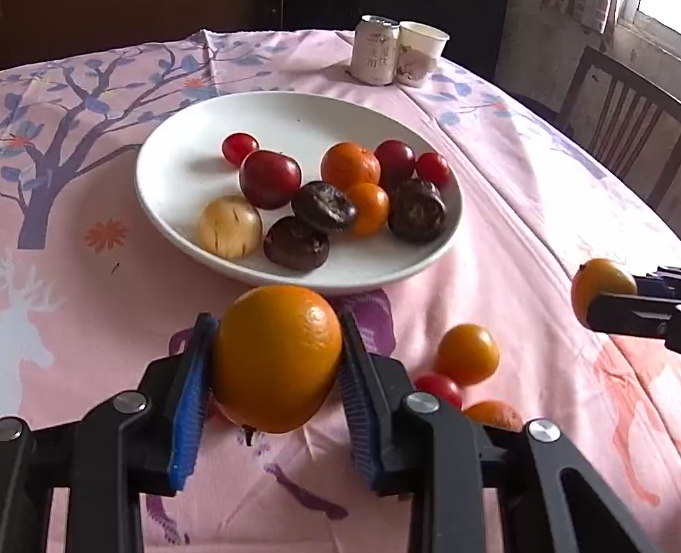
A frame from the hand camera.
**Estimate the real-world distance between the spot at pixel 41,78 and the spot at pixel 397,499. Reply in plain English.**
Measured in 3D, the distance from the spot at pixel 41,78 to the spot at pixel 397,499 is 60.5 cm.

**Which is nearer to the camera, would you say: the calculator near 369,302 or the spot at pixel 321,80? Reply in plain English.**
I don't see any calculator in this image.

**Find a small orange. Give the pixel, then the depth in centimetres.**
467,354, 22.0 cm

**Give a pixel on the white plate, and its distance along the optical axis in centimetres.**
187,178, 30.3 cm

